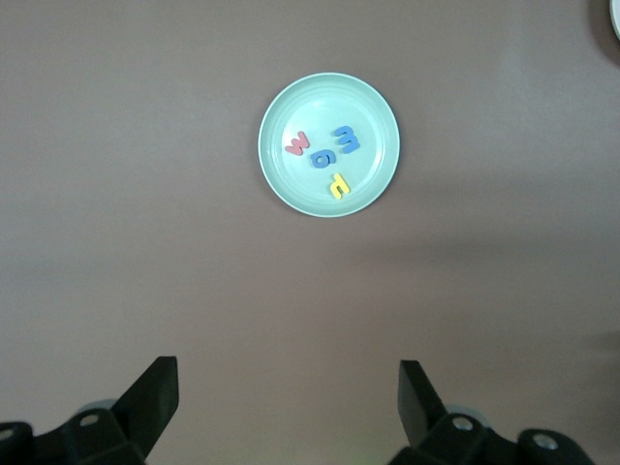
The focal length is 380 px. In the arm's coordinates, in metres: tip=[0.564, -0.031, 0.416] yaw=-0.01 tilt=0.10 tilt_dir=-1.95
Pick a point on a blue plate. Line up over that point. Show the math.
Blue plate: pixel (327, 136)
Going straight down, the gripper lands at: (315, 228)
Gap right in the image: about 0.020 m
Gap up in the image: about 0.137 m
Image right, in the arm's axes = (cos(yaw), sin(yaw)) = (cos(-0.01), sin(-0.01)) = (1.000, -0.010)
Image up, in the arm's axes = (-sin(yaw), cos(yaw)) = (0.010, 1.000)
Move = gap right * image right + gap up * image up = 0.020 * (1.000, -0.010) + 0.137 * (0.010, 1.000) = (0.021, 0.137) m
Target = tip + move = (0.564, -0.031) + (0.021, 0.137) = (0.585, 0.106) m
Length of the move = sqrt(0.021^2 + 0.137^2) = 0.139 m
Lined up before moving (within 0.02 m)? 0.139 >= 0.02, so no
